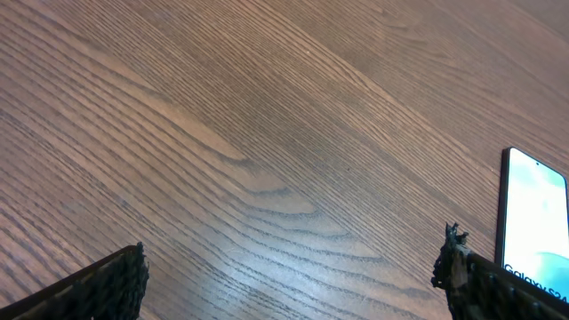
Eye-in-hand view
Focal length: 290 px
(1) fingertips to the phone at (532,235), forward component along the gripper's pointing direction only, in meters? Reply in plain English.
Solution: The approach depth from the fingertips to the phone at (532,235) is about 0.147 meters.
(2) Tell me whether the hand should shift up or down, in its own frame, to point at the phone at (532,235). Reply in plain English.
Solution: To aim directly at the phone at (532,235), the end effector must shift, in its own frame, down.
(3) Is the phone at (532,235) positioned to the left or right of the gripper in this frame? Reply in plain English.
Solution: The phone at (532,235) lies to the gripper's right.
